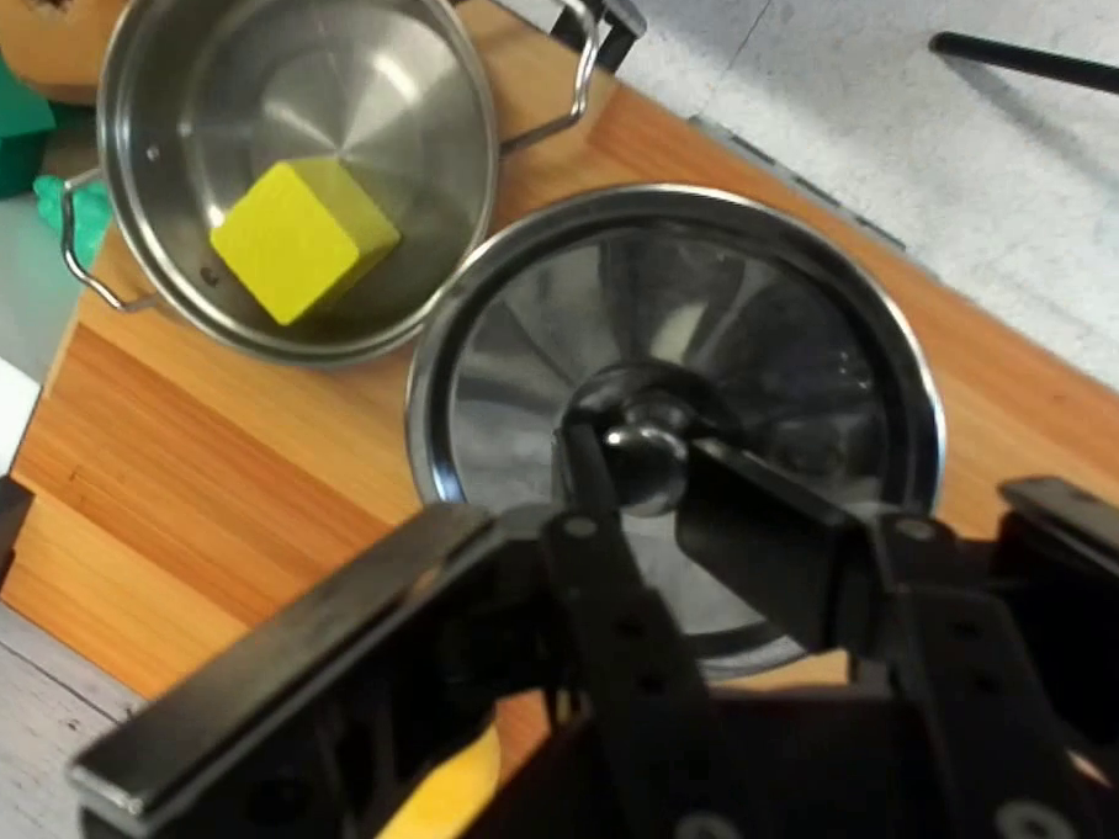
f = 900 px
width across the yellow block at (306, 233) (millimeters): 39
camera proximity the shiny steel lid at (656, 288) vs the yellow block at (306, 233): shiny steel lid
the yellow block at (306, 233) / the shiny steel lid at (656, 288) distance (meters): 0.09
